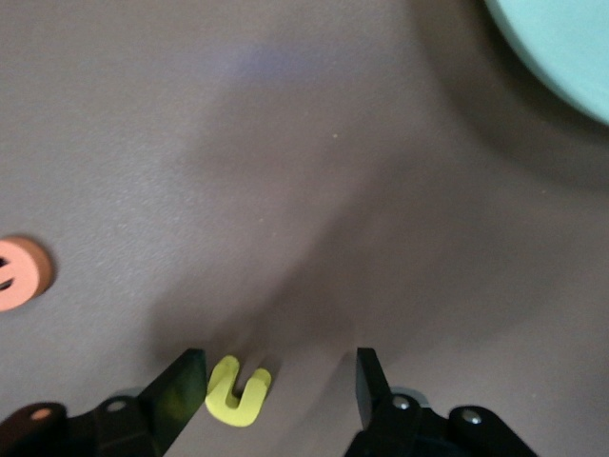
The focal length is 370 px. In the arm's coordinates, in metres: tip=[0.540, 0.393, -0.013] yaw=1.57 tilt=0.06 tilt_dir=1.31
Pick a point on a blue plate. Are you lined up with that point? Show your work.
Blue plate: at (559, 37)
Spot straight below the gripper: (282, 364)
Gap right in the picture ≈ 0.105 m
Gap up in the picture ≈ 0.132 m
Picture right, in the arm's axes = (cos(yaw), sin(yaw)) = (cos(1.57), sin(1.57)) = (0.001, 1.000)
Picture up, in the arm's axes = (-sin(yaw), cos(yaw)) = (-1.000, 0.001)
Move = gap right * picture right + gap up * picture up = 0.105 * (0.001, 1.000) + 0.132 * (-1.000, 0.001) = (-0.132, 0.105) m
Goal = tip + move = (0.540, 0.393) + (-0.132, 0.105) = (0.408, 0.498) m
Length of the move = sqrt((-0.132)^2 + 0.105^2) = 0.169 m
Lined up (within 0.02 m)? 0.169 >= 0.02, so no
